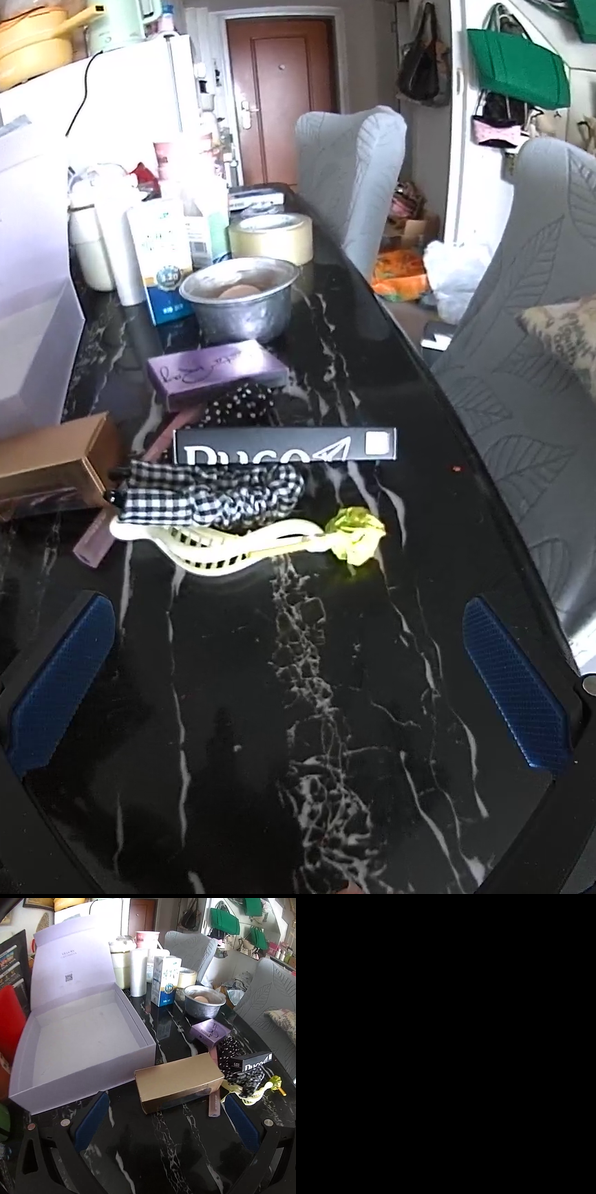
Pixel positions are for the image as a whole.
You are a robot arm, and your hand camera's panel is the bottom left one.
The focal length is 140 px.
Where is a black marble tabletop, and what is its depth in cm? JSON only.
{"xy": [166, 1153], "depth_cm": 13.4}
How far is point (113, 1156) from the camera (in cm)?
12.3
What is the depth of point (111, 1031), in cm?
25.3
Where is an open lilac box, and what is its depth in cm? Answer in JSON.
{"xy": [79, 1039], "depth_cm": 23.0}
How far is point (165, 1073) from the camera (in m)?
0.16
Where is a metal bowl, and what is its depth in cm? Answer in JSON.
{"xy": [204, 1004], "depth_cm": 25.7}
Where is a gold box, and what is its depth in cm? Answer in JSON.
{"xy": [177, 1085], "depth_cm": 15.1}
